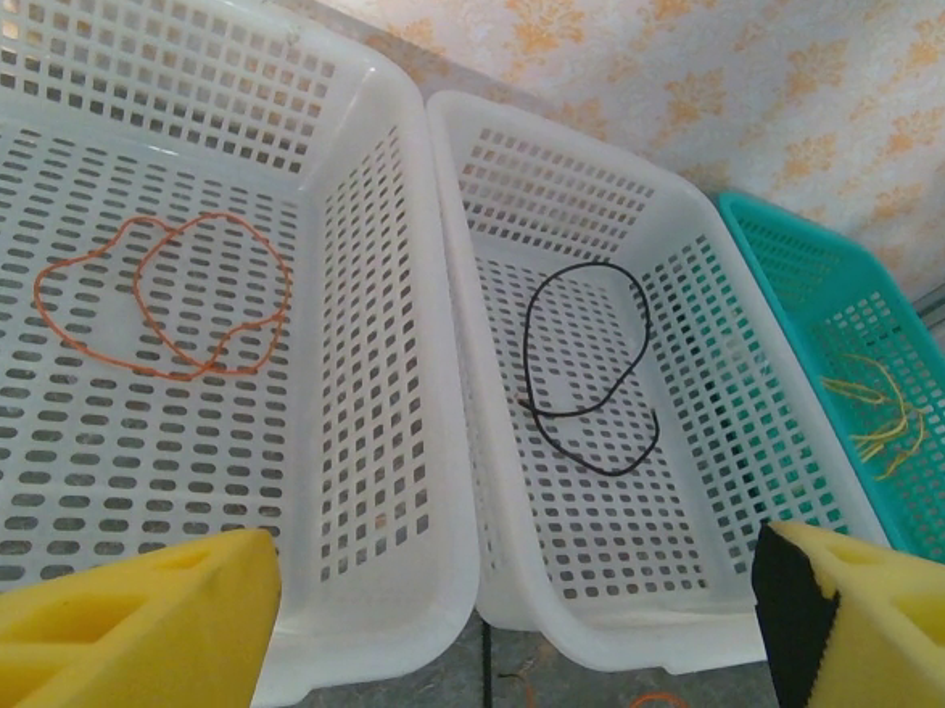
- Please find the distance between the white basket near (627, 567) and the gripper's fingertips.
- About 32.3 centimeters from the white basket near (627, 567).
